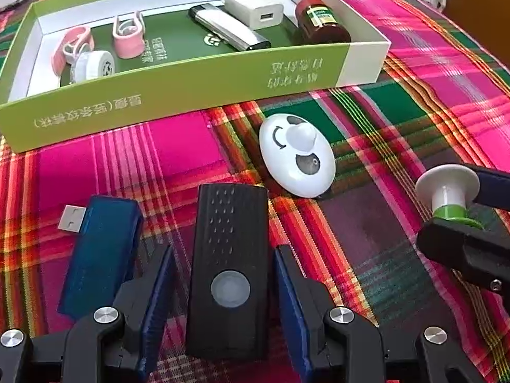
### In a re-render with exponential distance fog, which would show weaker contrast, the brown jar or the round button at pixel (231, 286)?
The brown jar.

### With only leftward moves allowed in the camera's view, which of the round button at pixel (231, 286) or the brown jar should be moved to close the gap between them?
The brown jar.

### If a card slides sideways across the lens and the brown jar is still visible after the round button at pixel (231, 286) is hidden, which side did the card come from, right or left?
Left.

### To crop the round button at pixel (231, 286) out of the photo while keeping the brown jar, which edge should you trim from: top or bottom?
Bottom.

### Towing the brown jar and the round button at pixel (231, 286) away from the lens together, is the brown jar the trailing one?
No.

